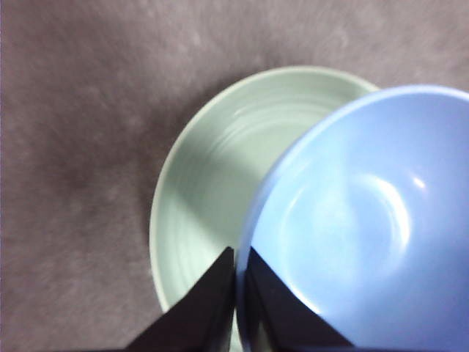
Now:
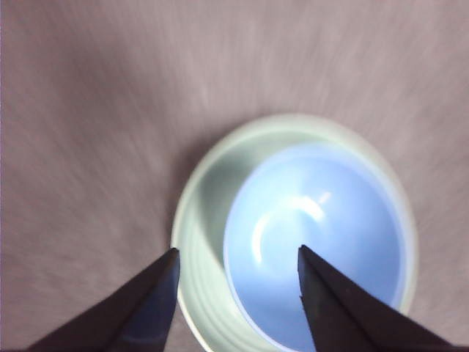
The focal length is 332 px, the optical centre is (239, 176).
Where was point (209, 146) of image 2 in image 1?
[202, 109]
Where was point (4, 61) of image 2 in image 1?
out of view
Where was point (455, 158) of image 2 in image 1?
out of view
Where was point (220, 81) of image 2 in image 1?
[214, 24]
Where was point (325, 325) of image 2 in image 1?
on the gripper
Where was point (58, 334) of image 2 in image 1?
on the gripper
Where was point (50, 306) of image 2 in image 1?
out of view
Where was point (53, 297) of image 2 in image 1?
out of view
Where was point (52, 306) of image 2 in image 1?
out of view
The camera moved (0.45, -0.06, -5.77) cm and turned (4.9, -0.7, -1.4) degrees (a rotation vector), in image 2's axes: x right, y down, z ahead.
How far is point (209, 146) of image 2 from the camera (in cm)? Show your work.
Same point in image 1: (202, 109)
Lens distortion: small
Corrected for the turn = (202, 109) rotated by (-4.9, 0.7, 1.4) degrees = (208, 137)
Shift in y = 137 - 146 = -9 px, too small to triangulate
Depth by eye ≈ 28.1 cm
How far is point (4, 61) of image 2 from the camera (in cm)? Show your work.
Same point in image 1: out of view, so can't triangulate
Depth by eye ≈ 25.3 cm
